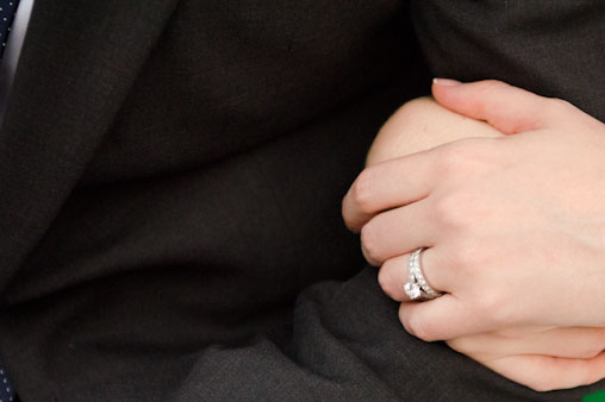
the silver ring near (418, 280) depth from viewpoint (metres): 0.443
the silver ring near (418, 280) length estimate (metres): 0.019
